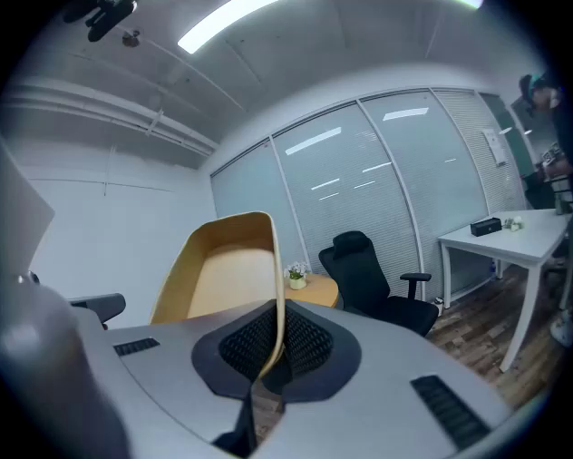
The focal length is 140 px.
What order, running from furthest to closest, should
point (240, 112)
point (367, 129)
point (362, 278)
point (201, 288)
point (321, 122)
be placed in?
1. point (240, 112)
2. point (321, 122)
3. point (367, 129)
4. point (362, 278)
5. point (201, 288)

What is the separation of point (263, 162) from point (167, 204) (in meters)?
1.24

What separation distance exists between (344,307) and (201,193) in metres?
2.19

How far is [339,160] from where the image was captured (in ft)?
3.97

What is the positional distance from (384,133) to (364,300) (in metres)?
1.55

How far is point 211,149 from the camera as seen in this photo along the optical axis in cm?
172.3

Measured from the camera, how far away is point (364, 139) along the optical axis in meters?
1.11

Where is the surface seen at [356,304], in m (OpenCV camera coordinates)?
(0.541, 0.574, 0.910)

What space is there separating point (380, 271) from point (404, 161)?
1060 mm

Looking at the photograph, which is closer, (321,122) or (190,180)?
(321,122)

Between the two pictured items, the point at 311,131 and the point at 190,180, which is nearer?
the point at 311,131

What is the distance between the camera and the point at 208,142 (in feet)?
5.02

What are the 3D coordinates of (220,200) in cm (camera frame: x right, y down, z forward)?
(-88.1, -38.5, 171.4)

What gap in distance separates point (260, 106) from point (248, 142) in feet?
1.88

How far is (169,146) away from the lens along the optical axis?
1456mm

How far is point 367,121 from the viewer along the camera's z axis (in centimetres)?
108.0

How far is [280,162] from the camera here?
1414 mm

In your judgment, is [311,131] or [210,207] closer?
[311,131]

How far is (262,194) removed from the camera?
1501 millimetres

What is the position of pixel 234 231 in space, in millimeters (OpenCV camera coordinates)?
(-69, 3, 174)

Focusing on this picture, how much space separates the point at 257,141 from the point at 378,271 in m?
1.85

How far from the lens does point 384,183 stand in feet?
3.55

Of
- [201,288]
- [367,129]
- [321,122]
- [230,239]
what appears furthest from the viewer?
[321,122]
